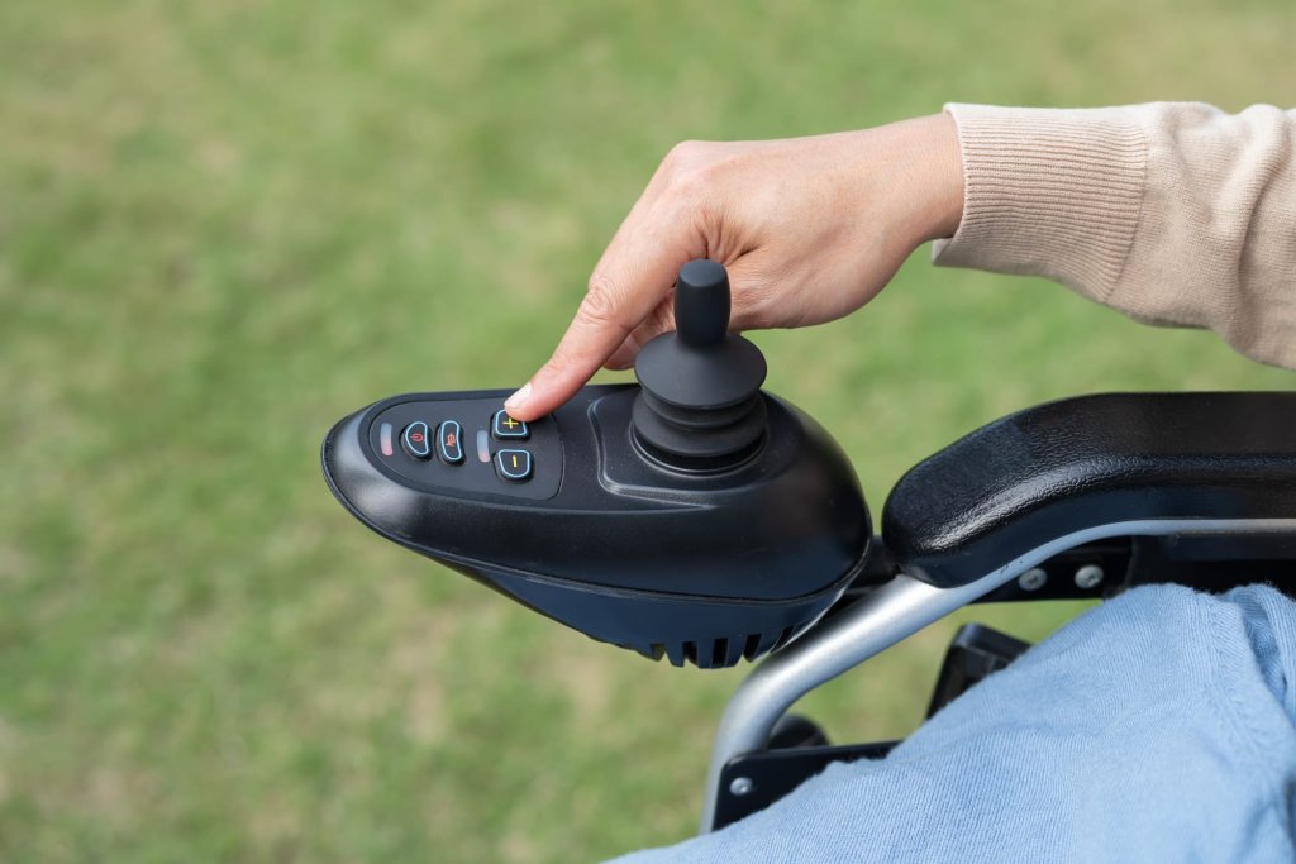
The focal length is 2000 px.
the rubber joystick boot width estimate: 4.0cm
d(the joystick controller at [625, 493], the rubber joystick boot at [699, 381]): 4.4cm
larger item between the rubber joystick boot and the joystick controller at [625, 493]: the joystick controller
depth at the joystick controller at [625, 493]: 63.5cm
